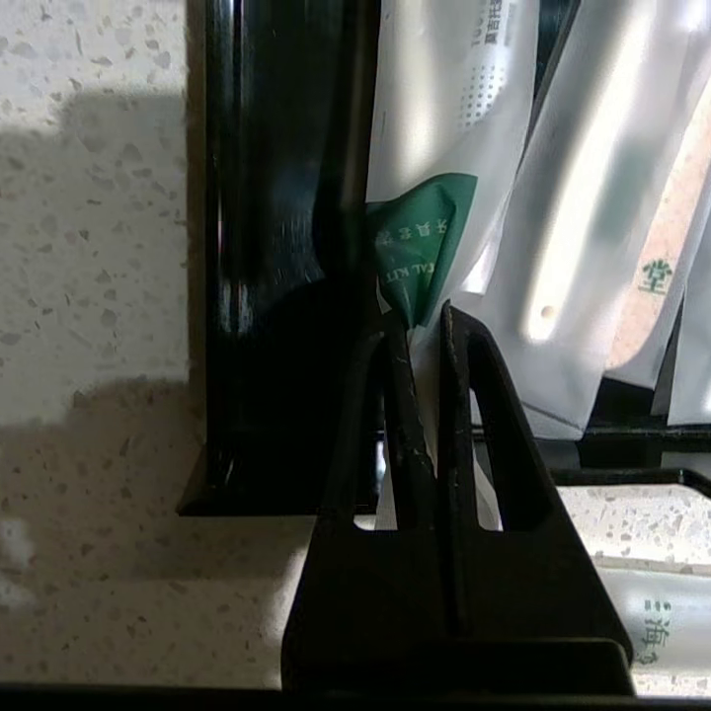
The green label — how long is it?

Around 3.1 cm long.

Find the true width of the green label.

Probably around 2.0 cm.

